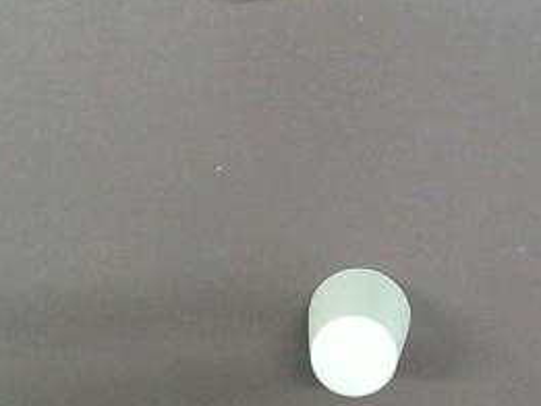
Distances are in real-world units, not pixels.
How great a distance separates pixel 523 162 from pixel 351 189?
4.89 inches

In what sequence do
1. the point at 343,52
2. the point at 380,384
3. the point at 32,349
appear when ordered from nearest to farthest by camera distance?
the point at 380,384 → the point at 343,52 → the point at 32,349

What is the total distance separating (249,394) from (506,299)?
20.9 cm

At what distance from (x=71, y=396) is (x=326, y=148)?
0.922 ft

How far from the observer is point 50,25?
58.8 centimetres

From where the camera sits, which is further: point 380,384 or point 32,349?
point 32,349

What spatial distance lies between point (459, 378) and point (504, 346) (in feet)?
0.14

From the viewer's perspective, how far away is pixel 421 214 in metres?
0.57

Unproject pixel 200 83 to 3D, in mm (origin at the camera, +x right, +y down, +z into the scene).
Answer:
(-49, -84, 580)

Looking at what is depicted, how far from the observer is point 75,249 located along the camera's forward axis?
24.32 inches

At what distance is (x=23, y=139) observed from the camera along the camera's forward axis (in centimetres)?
60.7

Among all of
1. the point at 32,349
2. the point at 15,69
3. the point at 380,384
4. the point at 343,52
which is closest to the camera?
the point at 380,384

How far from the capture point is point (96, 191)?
0.61 m

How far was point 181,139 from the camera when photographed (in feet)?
1.94

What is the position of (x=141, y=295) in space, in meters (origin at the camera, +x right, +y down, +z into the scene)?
(-0.096, 0.070, 0.617)

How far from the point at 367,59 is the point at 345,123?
0.05 meters

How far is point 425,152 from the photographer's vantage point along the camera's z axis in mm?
566

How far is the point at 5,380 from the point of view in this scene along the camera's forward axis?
648 millimetres

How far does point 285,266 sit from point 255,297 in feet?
0.11

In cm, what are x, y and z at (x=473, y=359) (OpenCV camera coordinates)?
(15.3, 11.8, 59.0)

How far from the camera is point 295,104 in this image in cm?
57.3

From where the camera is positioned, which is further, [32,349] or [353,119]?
[32,349]
